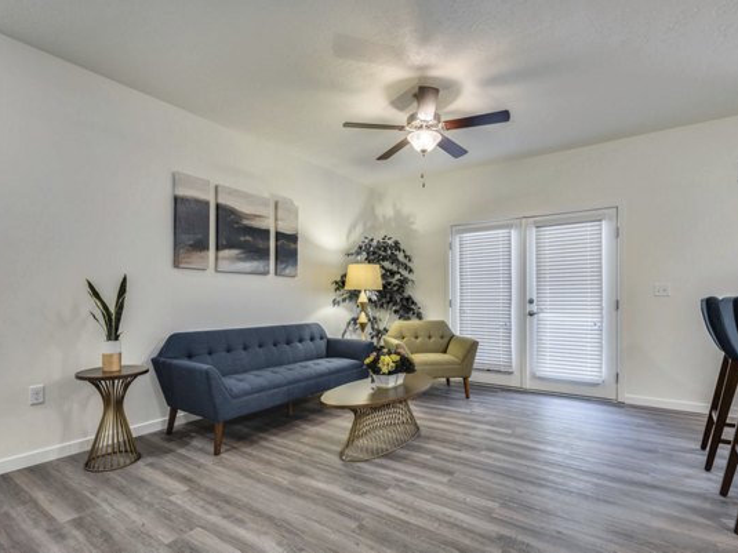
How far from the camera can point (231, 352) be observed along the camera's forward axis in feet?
12.1

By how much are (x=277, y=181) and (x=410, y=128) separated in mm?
1995

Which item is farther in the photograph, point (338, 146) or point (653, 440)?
point (338, 146)

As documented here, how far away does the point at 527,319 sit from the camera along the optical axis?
185 inches

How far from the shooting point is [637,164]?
4.09 meters

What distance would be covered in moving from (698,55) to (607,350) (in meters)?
2.78

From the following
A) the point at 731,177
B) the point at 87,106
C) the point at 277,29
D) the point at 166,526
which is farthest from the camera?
the point at 731,177

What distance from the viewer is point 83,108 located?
3.01 m

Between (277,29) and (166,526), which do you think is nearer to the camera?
(166,526)

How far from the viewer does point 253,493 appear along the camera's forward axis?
234 centimetres

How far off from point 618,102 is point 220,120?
358 centimetres

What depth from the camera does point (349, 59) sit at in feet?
9.13

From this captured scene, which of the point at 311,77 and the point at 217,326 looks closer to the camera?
the point at 311,77

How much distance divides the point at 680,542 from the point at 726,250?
306 centimetres

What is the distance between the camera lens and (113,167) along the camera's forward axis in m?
3.17

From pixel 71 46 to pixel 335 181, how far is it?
121 inches

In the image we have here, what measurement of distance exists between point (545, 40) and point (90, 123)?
3284mm

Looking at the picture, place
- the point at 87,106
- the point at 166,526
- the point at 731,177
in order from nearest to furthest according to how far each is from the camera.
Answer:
the point at 166,526
the point at 87,106
the point at 731,177

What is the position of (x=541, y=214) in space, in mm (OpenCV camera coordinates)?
(2024, -727, 4638)

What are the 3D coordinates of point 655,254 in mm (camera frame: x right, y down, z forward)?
(2919, -224, 3996)

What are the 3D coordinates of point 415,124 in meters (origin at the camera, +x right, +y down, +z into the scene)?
(0.36, -1.16, 3.04)

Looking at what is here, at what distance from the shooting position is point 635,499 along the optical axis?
2181 millimetres

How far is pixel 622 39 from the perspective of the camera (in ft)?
8.24
